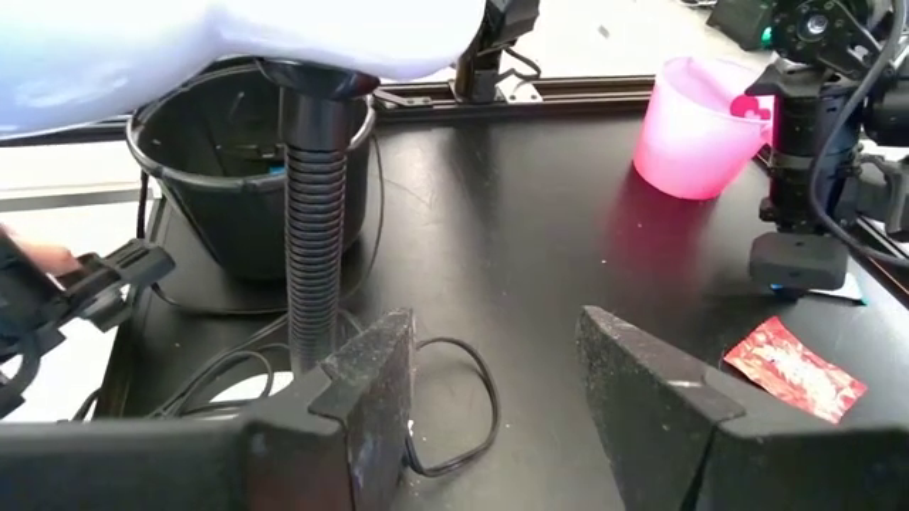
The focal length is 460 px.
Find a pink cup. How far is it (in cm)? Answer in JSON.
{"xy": [699, 142], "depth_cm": 47.4}
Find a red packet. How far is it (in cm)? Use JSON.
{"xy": [771, 356], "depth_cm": 39.5}
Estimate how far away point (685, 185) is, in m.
0.52
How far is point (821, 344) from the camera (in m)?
0.41
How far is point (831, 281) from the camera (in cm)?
35.7
